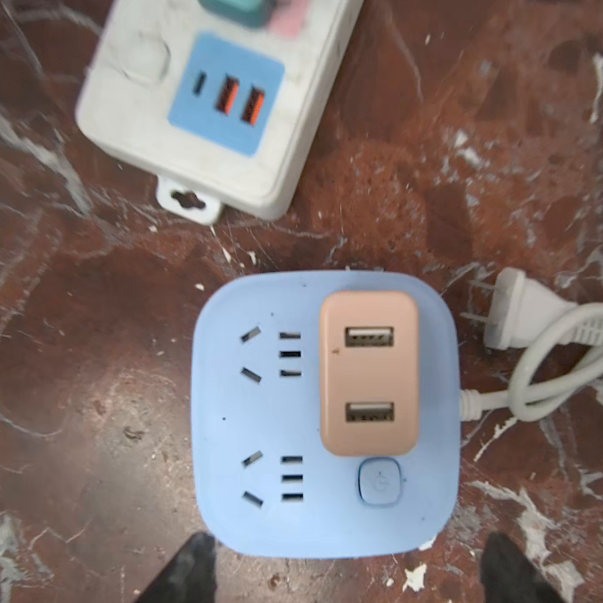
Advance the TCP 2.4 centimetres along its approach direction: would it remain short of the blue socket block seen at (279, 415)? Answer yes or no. yes
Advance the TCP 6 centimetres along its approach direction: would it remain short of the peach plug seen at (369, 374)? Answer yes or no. no
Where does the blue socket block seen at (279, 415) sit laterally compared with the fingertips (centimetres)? left 2.1 centimetres
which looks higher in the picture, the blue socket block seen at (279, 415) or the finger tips the blue socket block seen at (279, 415)
